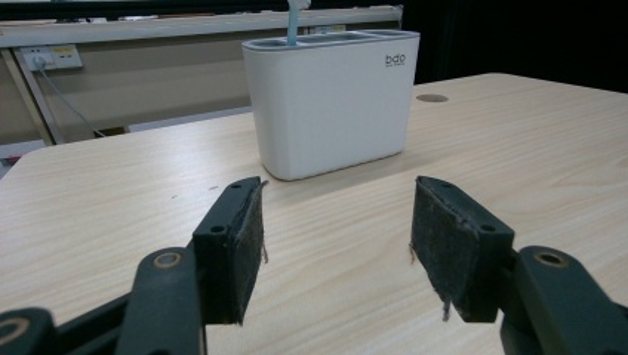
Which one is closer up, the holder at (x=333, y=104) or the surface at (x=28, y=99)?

The holder at (x=333, y=104)

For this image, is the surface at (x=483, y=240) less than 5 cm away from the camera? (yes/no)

No

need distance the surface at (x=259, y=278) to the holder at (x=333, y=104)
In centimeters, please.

Approximately 15.0 cm

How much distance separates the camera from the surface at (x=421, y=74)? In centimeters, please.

Approximately 143.7 cm

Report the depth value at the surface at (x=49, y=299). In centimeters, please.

Approximately 18.0 cm

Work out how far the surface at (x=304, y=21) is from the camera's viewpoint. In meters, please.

Approximately 1.473 m

